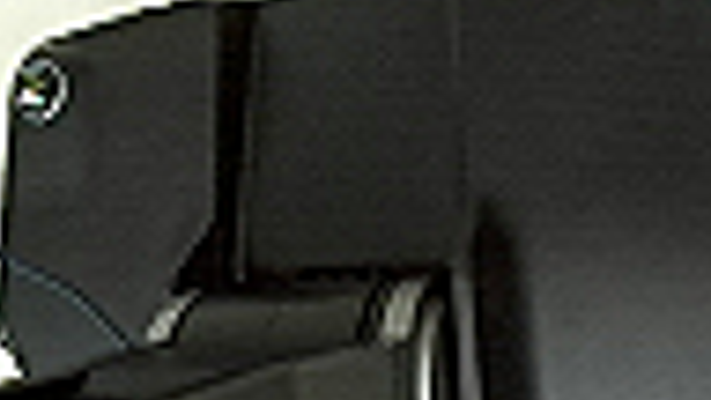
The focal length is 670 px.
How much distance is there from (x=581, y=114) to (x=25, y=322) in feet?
1.556

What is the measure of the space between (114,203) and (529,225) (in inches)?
13.08

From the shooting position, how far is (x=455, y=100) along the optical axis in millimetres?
465

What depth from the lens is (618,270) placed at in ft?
1.249

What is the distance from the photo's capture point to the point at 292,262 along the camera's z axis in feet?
1.643

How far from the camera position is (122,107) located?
558 mm

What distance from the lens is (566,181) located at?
39.6 centimetres

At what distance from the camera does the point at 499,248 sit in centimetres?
40.0

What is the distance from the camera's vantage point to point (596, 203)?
390mm

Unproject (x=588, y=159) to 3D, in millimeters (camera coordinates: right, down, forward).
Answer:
(140, -24, 394)

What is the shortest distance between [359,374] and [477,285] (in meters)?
0.115

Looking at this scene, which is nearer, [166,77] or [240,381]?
[240,381]

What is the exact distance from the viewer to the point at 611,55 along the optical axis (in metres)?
0.399

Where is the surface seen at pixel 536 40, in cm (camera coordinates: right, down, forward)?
(11.3, -9.9, 41.5)

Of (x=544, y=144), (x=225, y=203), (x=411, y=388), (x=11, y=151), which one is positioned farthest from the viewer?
(x=11, y=151)

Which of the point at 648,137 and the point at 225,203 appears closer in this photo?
the point at 648,137

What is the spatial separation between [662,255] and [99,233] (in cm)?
41.8

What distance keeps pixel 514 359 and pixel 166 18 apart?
1.256 feet

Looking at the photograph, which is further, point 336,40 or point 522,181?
point 336,40

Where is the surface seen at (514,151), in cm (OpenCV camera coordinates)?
(9.8, -3.0, 40.8)

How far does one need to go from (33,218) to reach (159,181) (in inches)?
5.37

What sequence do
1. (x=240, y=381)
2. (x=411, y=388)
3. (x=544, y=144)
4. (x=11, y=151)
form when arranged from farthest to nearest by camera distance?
(x=11, y=151) > (x=544, y=144) > (x=411, y=388) > (x=240, y=381)

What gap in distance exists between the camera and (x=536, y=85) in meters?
0.410
